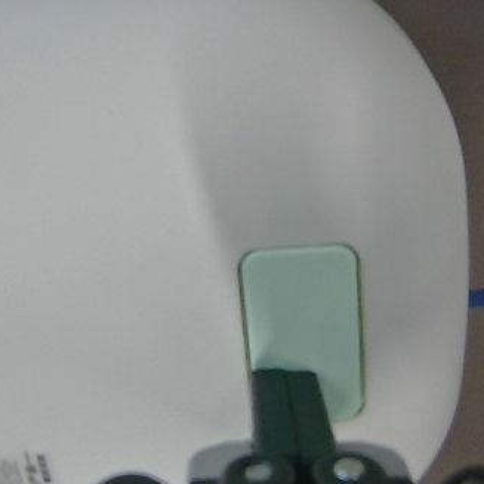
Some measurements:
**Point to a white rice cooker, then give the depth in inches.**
[98, 212], 6 in

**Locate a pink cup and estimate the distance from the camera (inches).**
I'd need a view that shows the pink cup, and this one doesn't.

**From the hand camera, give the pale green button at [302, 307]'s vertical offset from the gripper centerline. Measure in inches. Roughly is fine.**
1 in up.

